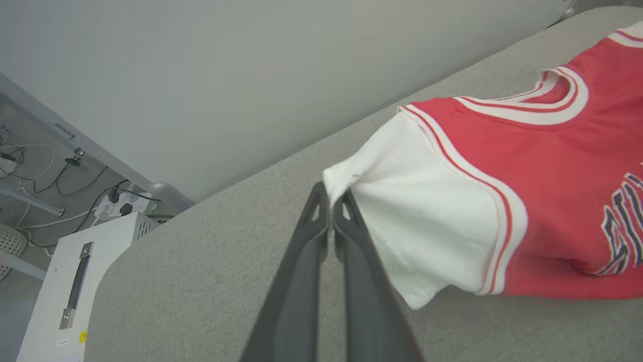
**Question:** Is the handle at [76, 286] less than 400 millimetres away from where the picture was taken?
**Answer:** nope

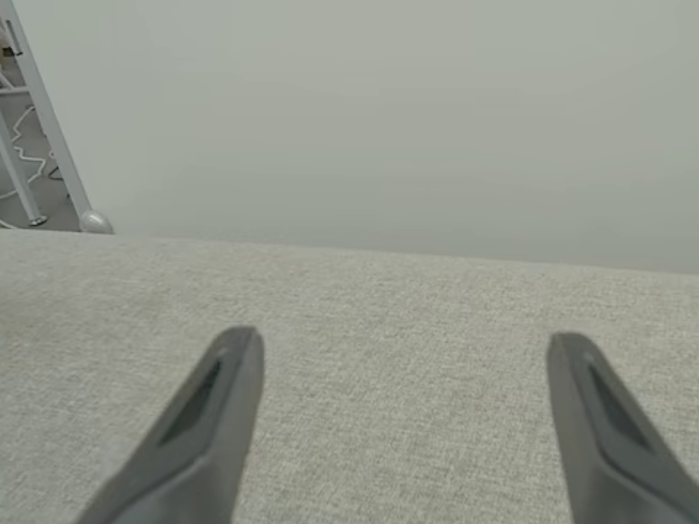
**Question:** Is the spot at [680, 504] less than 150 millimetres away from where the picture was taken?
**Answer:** yep

